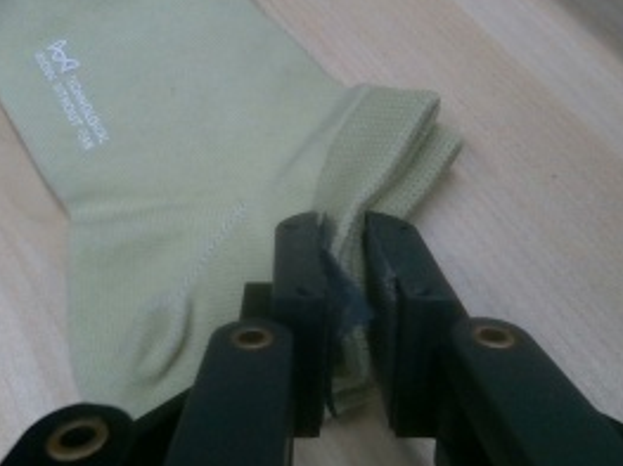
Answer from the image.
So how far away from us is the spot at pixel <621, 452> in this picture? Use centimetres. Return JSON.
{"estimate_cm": 4.9}
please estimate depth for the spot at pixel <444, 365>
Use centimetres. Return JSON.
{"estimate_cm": 6.8}
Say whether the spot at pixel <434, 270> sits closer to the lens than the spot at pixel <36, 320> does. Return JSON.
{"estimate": true}
